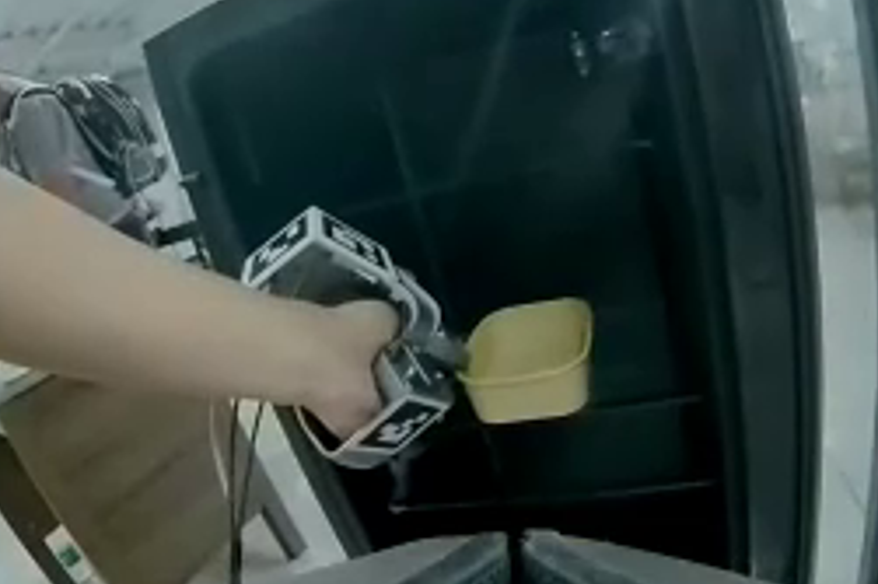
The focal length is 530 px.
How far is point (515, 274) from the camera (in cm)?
44.5
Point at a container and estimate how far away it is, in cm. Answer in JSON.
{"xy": [554, 375], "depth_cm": 41.9}
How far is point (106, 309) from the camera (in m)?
0.203
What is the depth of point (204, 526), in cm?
104.9
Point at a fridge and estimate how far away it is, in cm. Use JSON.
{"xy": [617, 78], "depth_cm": 34.9}
